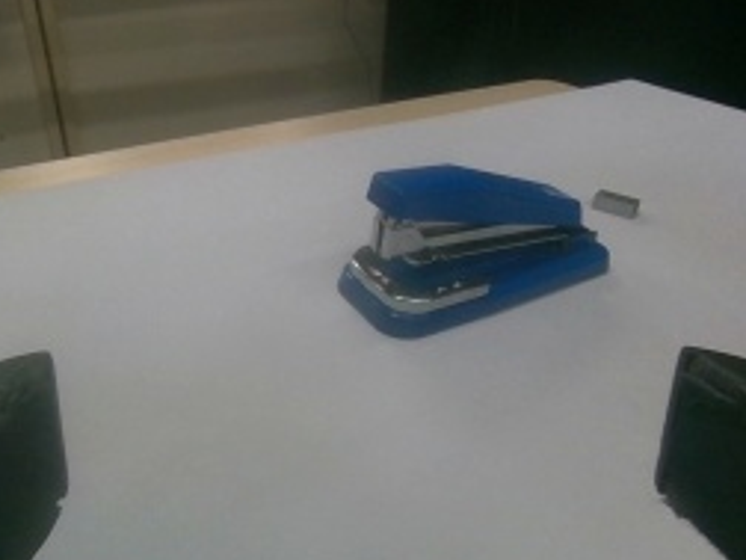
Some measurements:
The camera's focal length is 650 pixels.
Question: Give an estimate of the overall length of the blue stapler.
Answer: around 113mm

Question: Jaw opening for the blue stapler?
Answer: Roughly 66mm.

Question: Depth reading at the blue stapler?
Answer: Close to 292mm.

